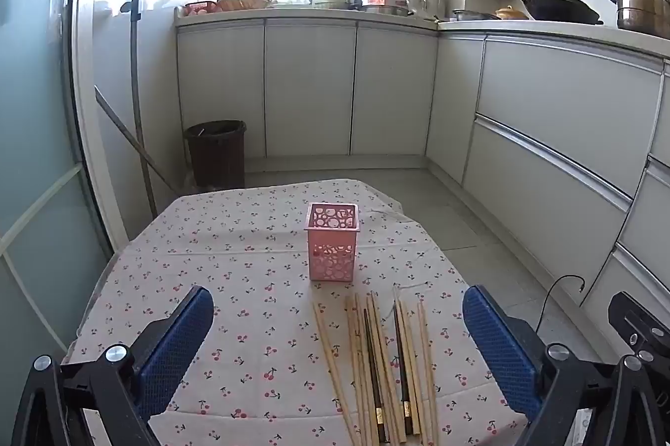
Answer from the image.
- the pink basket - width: 67 millimeters
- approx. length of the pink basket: 120 millimeters
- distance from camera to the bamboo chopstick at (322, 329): 383 millimeters
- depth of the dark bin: 1052 millimeters
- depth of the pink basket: 446 millimeters
